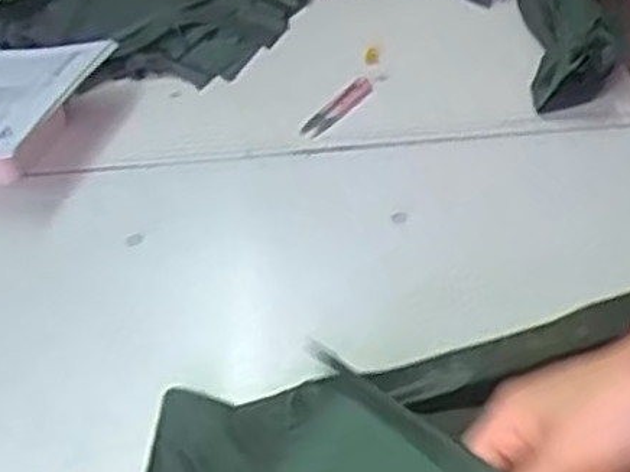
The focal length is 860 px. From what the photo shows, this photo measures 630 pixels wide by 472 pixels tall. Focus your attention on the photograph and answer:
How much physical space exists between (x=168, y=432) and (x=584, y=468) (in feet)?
0.916

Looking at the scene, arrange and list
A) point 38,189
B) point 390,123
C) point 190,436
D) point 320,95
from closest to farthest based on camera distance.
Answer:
point 190,436 < point 38,189 < point 390,123 < point 320,95

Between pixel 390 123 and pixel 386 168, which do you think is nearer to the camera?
pixel 386 168

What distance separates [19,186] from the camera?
2.659 feet

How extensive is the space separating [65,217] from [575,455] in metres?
0.534

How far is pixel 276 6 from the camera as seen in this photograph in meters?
1.029

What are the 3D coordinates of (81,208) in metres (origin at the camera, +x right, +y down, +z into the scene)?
(-0.201, -0.024, 0.760)

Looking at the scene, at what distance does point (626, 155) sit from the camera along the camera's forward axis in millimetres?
757

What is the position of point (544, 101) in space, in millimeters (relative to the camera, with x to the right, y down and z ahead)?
(213, -125, 783)

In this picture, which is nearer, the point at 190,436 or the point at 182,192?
the point at 190,436

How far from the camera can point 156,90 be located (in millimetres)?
904

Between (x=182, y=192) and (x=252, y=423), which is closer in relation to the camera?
(x=252, y=423)

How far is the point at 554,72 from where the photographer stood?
0.803m

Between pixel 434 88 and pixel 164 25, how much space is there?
0.322 meters

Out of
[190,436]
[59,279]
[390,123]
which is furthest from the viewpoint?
[390,123]

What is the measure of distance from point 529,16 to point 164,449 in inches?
24.93

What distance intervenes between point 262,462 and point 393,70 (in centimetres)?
50.7

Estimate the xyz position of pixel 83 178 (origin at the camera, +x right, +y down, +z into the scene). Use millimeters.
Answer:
(-211, -53, 802)

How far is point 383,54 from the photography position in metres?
0.884

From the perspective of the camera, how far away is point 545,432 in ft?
1.199

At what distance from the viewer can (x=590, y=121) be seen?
2.534 ft

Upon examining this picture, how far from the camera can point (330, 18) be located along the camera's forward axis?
101.7 centimetres

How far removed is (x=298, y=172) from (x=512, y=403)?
425 millimetres
